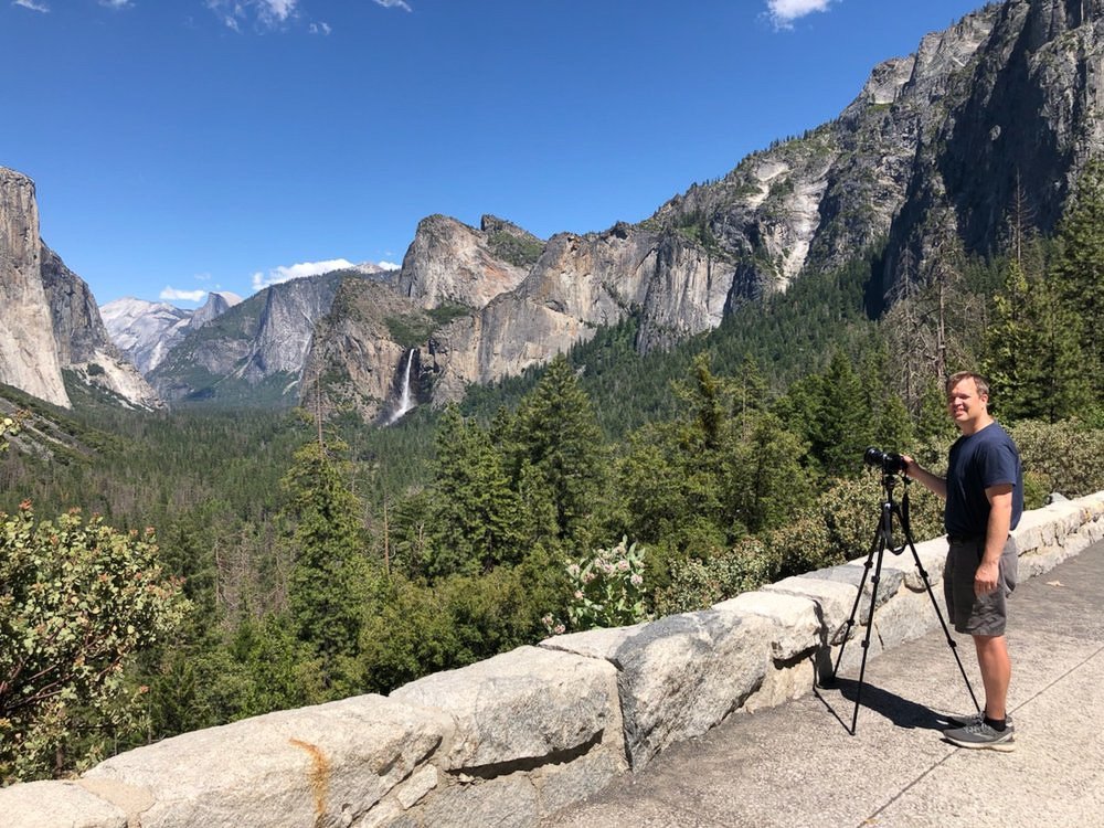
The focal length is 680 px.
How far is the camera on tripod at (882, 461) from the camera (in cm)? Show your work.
Endpoints: (863, 455), (906, 468)
Physical size ≈ 31.6 cm
Size in the image = √((906 − 863)² + (468 − 455)²) = 45 px
Distance from the camera = focal length × physical size ÷ size in the image = 680 × 31.6 ÷ 45 = 477.5 cm
